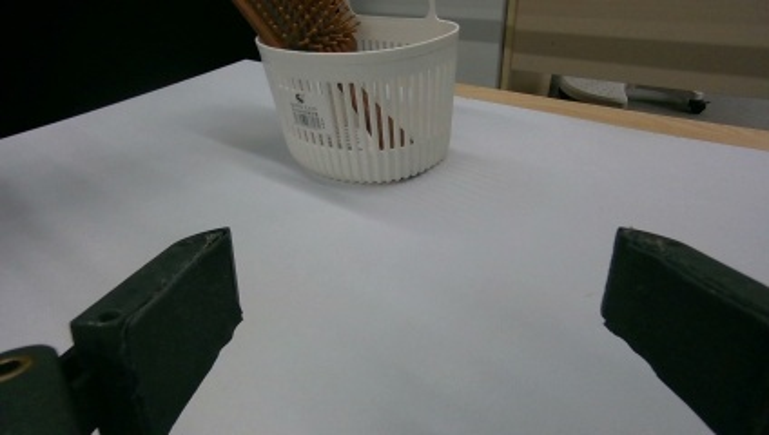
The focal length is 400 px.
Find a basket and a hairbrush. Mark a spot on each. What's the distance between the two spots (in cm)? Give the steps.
Basket: at (363, 100), depth ≈ 26.6 cm
Hairbrush: at (303, 22), depth ≈ 30.1 cm
Difference in the image plane ≈ 8.5 cm
Depth difference = 30.1 − 26.6 = 3.5 cm
Total distance = √(difference in the image plane² + depth difference²) = √(8.5² + 3.5²) = 9.2 cm
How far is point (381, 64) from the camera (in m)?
0.250
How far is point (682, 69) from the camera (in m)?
1.150
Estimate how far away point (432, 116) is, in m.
0.293
